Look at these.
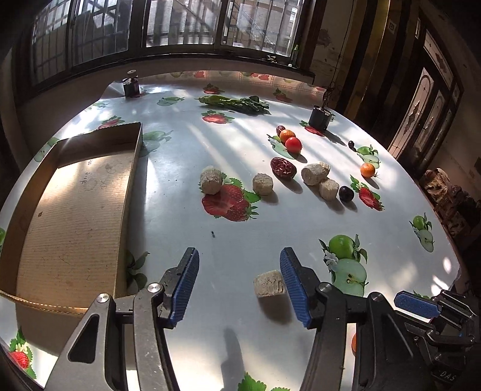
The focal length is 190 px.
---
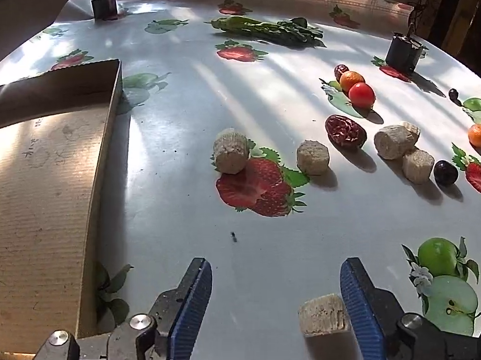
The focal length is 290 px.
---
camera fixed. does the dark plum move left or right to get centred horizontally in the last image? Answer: left
